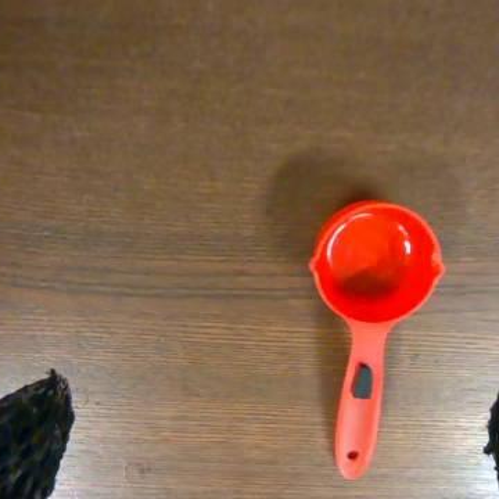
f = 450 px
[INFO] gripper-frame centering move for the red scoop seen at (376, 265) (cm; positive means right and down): 5, 4
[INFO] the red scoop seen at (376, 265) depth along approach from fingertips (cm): 14
